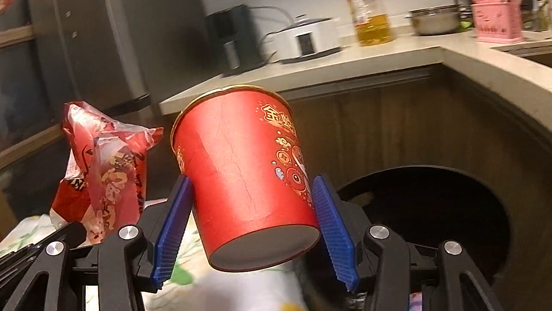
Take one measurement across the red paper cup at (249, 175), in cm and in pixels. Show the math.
True size ~ 5.0 cm
Edge pixels: (194, 190), (303, 162)
Apparent size = sqrt((303 - 194)**2 + (190 - 162)**2) = 113 px
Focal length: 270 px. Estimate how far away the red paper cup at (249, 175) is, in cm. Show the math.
Distance = focal length * true size / apparent size = 270 * 5.0 / 113 = 11.9 cm
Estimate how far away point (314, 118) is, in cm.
82.0
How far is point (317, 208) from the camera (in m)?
0.105
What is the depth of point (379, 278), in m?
0.053
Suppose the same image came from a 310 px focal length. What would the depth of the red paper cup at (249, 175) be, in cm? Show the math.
Distance = focal length * true size / apparent size = 310 * 5.0 / 113 = 13.7 cm
